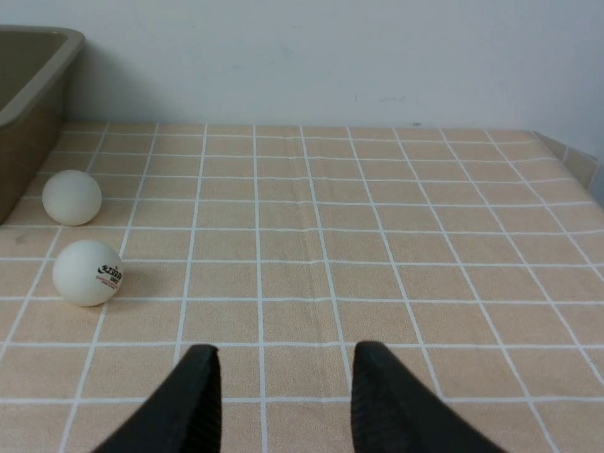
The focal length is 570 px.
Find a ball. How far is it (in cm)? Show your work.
Location: (71, 192)
Edges: (72, 170), (72, 225)
Span in pixels = 225 − 170 = 55 px
Physical span ≈ 4.0 cm
Depth = focal length × physical span ÷ span in pixels = 570 × 4.0 ÷ 55 = 41.5 cm
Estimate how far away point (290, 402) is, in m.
0.30
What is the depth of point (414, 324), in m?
0.35
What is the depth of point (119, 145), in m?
0.53
